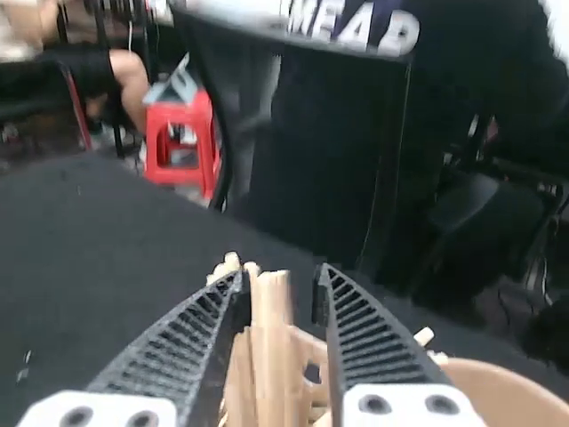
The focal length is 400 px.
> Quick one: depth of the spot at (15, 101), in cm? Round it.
146 cm
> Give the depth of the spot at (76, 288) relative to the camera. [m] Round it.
0.37 m
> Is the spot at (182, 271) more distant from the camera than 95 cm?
no
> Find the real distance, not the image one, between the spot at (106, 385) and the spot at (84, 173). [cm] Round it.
53 cm
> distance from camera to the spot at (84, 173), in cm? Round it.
54 cm
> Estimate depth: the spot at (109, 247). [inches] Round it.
17 in
